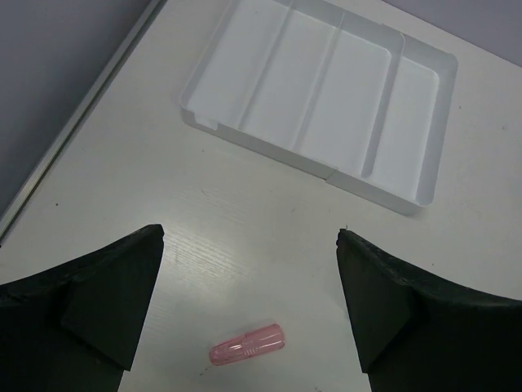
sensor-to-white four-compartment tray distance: 47.3 cm
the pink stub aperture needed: 2.5 cm
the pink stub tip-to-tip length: 8.5 cm
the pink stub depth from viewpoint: 35.9 cm
